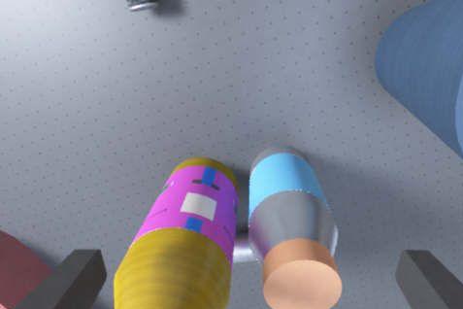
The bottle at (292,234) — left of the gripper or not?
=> no
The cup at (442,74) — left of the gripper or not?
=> no
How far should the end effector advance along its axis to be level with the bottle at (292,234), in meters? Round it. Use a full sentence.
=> The gripper's remaining advance to be level with the bottle at (292,234) is 0.03 m.
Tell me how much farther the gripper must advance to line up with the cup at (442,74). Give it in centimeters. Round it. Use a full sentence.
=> Only counting the approach direction, the cup at (442,74) is forward of the fingertip plane by 3 cm.
